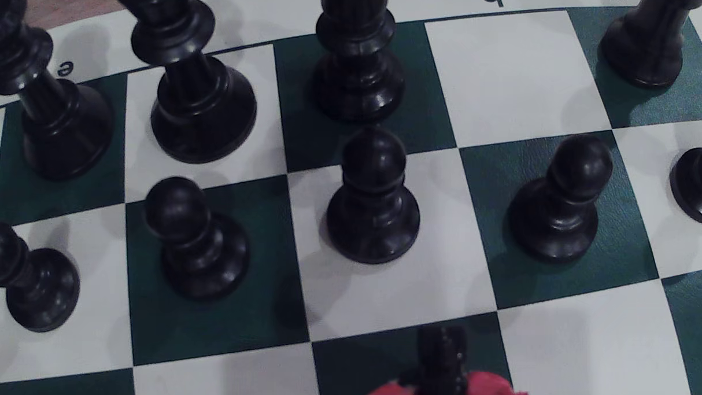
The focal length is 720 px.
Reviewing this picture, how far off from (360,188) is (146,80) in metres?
0.073

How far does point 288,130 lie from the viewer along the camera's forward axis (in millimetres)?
161

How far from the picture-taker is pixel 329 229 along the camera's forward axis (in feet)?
0.482

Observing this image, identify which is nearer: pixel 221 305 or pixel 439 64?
pixel 221 305

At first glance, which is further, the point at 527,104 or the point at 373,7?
the point at 527,104

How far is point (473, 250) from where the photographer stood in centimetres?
14.7

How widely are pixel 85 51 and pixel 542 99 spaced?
0.389 feet

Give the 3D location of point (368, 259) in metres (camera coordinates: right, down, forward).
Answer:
(0.003, 0.013, 0.144)

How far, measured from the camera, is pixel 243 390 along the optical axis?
135 millimetres

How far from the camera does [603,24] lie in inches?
6.79

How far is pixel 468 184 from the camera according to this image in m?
0.153

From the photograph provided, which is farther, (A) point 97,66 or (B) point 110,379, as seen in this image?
(A) point 97,66

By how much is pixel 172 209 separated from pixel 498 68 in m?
0.087

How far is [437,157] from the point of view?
0.513ft

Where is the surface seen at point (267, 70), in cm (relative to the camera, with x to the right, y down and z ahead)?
(-2.0, -3.1, 16.8)

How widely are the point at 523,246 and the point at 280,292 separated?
0.167ft

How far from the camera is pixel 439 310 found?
141mm

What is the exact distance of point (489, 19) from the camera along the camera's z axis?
0.568ft

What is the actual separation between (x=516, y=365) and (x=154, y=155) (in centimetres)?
9.2

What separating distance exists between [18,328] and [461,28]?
5.06 inches

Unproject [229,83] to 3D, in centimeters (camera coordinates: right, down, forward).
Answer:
(-2.7, -2.5, 15.2)
